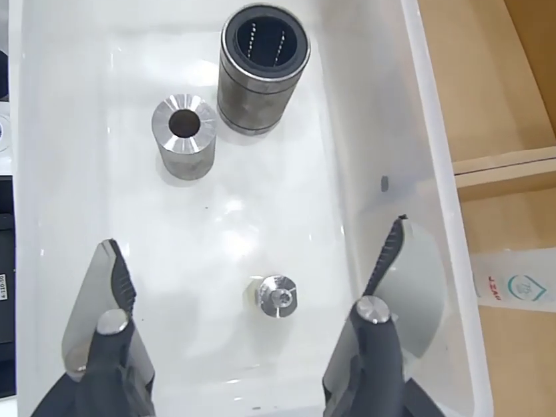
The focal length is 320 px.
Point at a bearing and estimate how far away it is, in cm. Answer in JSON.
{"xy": [258, 75], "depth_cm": 17.6}
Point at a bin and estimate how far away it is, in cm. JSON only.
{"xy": [420, 93], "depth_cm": 16.0}
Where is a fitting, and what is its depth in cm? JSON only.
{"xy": [273, 295], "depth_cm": 19.5}
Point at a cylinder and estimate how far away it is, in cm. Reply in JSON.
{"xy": [185, 136], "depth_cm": 19.8}
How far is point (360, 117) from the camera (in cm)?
22.1
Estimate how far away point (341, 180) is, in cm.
24.7
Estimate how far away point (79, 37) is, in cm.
22.3
